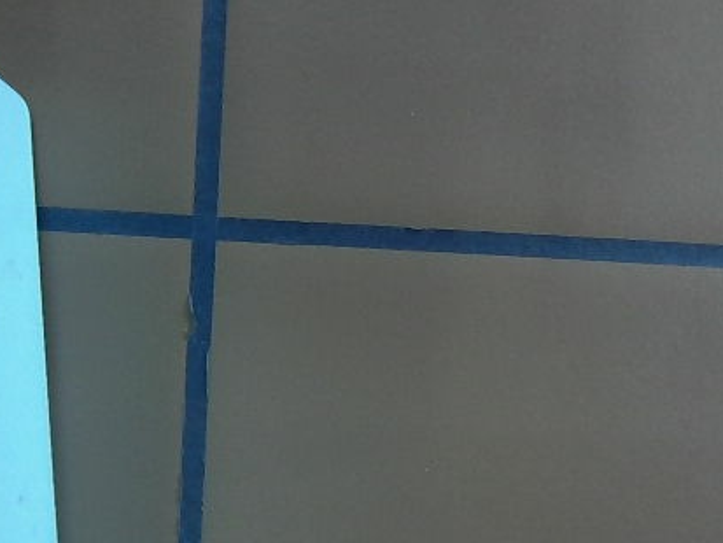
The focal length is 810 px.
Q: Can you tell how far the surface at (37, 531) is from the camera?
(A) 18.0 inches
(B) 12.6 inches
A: (B)
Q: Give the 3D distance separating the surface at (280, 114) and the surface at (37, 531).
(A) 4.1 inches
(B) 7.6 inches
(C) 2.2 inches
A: (B)
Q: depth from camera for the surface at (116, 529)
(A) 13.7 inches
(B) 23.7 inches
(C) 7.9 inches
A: (A)
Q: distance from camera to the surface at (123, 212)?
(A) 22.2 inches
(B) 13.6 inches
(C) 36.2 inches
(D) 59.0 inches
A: (B)
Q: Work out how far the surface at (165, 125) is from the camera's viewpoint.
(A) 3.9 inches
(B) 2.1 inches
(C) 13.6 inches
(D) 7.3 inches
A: (C)
